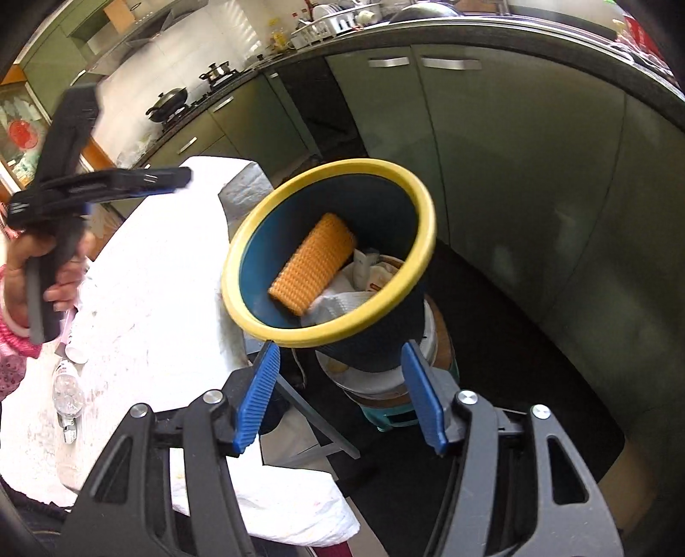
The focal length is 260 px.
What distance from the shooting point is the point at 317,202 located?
1.137 feet

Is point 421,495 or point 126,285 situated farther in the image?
point 421,495

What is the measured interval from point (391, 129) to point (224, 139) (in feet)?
3.86

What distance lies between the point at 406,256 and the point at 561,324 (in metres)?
0.51

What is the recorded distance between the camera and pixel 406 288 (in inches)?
7.44

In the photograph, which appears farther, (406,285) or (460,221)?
(460,221)

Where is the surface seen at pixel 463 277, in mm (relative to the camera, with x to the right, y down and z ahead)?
(427, -12, 839)

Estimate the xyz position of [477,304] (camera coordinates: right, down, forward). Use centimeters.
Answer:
(44.7, 7.6, 77.5)

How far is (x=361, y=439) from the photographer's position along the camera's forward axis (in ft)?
2.33

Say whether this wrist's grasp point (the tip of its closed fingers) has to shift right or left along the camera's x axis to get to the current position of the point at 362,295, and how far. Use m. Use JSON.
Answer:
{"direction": "right", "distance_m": 0.029}

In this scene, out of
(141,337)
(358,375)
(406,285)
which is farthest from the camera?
(358,375)

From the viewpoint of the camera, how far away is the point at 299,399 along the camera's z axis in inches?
22.50

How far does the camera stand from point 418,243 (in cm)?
20.0

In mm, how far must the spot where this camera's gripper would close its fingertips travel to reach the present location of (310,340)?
70

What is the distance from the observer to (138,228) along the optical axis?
42.9 centimetres

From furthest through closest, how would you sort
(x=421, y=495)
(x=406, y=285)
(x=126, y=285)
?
(x=421, y=495) → (x=126, y=285) → (x=406, y=285)

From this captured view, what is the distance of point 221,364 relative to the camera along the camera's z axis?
23.0 cm

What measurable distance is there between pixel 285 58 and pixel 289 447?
1.52 meters

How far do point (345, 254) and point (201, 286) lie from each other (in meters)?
0.20

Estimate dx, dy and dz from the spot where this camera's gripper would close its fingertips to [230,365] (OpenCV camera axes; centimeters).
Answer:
(-11.2, 4.9, 11.4)

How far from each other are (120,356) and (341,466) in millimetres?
722

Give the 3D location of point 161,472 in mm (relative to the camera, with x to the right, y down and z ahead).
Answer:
(-54, 58, 50)

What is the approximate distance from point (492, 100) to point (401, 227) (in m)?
0.29

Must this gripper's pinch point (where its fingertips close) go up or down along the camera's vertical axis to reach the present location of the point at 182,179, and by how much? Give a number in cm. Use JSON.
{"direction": "up", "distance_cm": 11.4}

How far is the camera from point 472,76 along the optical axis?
30.1 centimetres

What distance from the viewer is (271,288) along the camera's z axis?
320 mm

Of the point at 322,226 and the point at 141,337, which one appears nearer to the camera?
the point at 141,337
